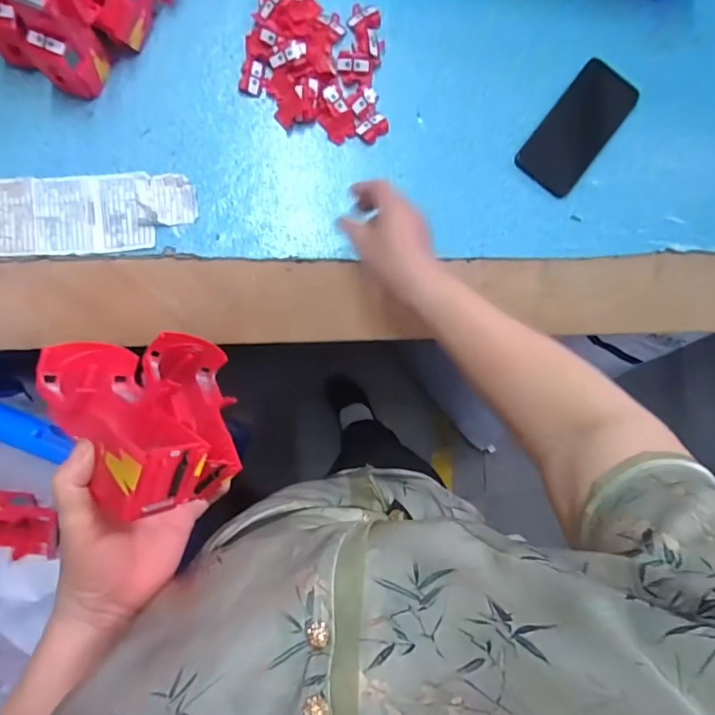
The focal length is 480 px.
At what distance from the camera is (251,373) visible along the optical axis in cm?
111.0

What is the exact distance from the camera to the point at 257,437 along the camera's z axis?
1124 mm

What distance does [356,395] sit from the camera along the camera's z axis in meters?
1.219

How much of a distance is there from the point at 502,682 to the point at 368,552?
8.1cm

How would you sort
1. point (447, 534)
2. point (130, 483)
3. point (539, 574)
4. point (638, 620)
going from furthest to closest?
point (130, 483) > point (447, 534) > point (539, 574) > point (638, 620)

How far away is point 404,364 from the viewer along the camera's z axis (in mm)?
1185

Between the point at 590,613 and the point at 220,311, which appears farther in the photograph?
the point at 220,311

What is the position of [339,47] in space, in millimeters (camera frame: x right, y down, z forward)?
(-21, -363, 561)

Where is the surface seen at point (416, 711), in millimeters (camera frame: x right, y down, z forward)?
(21, 128, 173)

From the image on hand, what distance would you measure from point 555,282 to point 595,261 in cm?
5.3

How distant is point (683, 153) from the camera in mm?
603

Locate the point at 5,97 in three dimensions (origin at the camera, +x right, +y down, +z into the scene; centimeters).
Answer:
(-40.0, -29.5, 54.3)

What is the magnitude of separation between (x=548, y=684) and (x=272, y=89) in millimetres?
602

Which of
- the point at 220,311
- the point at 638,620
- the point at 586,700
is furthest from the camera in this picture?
the point at 220,311

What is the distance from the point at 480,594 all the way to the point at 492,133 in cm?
53.2

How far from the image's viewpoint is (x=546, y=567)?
0.212 metres

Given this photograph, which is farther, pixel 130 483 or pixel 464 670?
pixel 130 483

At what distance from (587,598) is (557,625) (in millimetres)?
19

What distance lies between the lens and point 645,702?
150 mm

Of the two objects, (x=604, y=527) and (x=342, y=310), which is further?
(x=342, y=310)

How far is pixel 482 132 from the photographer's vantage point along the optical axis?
571 millimetres

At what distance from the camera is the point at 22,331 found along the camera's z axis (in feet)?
1.732

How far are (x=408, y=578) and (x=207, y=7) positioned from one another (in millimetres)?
648
